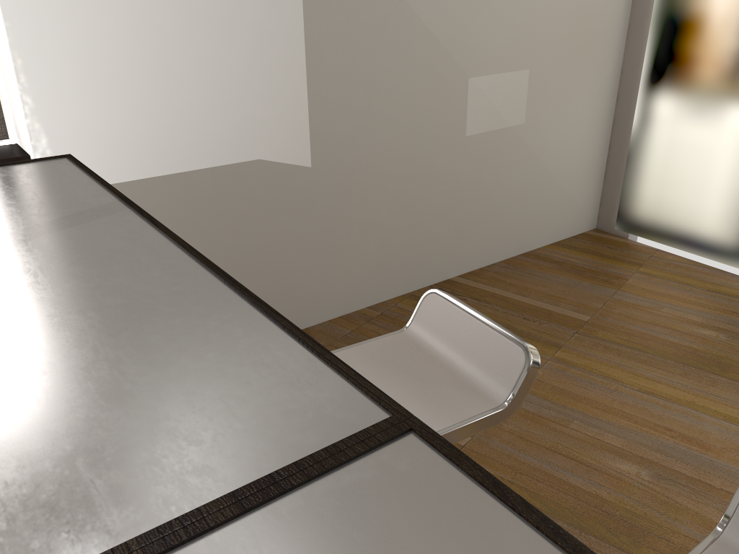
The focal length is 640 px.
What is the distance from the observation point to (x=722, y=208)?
3726mm

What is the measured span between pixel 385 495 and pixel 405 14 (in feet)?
8.86

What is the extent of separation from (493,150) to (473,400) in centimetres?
243

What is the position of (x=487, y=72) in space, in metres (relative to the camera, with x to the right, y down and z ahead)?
(0.62, -1.07, 3.34)

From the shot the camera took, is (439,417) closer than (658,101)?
Yes

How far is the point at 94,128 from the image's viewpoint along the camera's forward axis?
89.6 inches

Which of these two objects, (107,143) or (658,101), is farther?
(658,101)

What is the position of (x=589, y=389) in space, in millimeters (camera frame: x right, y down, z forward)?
(930, 478, 2709)

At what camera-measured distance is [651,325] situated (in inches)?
127

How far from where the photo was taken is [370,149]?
3051mm

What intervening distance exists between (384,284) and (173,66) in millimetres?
1552

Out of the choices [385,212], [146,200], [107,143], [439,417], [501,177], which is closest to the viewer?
[439,417]

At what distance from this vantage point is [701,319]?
3.27 metres

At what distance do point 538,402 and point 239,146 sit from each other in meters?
1.62

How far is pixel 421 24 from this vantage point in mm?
2983

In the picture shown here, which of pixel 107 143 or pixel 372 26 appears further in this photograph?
pixel 372 26

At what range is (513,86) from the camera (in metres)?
3.50

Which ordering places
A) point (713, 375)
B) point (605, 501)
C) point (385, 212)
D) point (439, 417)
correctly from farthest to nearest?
point (385, 212) > point (713, 375) > point (605, 501) > point (439, 417)

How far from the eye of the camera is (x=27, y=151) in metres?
2.25

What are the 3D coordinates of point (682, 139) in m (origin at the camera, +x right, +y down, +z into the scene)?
(1.86, -0.82, 3.81)

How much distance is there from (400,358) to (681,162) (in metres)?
3.06

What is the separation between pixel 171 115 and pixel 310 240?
2.88 ft

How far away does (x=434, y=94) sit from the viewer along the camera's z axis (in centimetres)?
317
